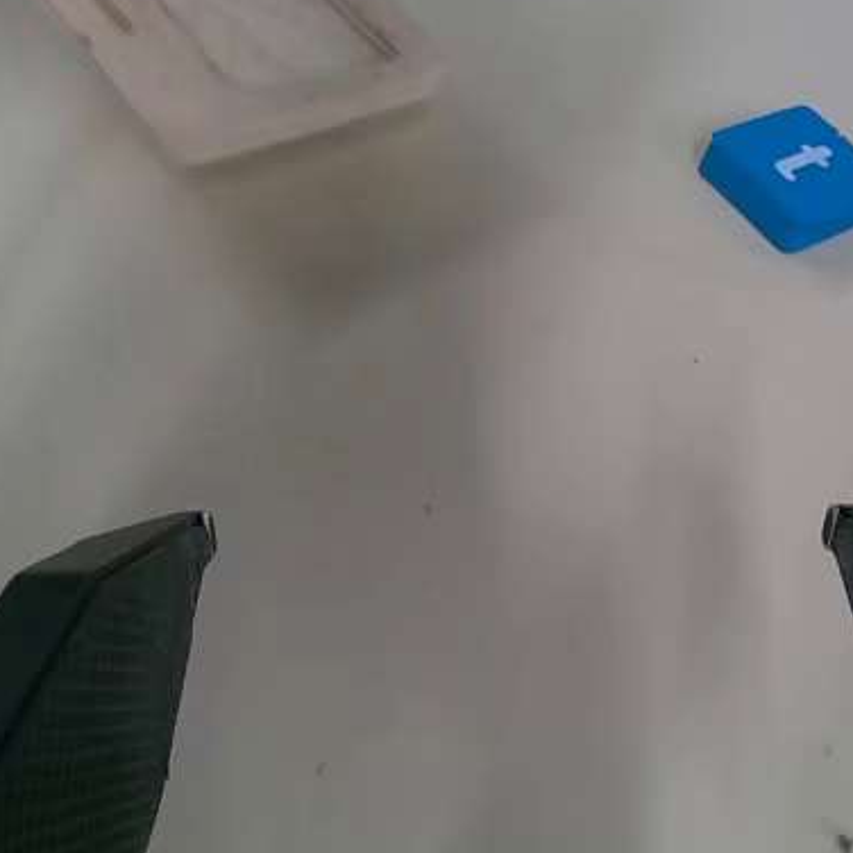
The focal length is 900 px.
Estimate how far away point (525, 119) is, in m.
0.211
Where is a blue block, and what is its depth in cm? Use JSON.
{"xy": [804, 187], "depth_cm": 19.7}
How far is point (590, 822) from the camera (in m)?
0.129
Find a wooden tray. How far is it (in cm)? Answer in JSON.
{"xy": [246, 39], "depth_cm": 21.3}
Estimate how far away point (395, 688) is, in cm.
13.5
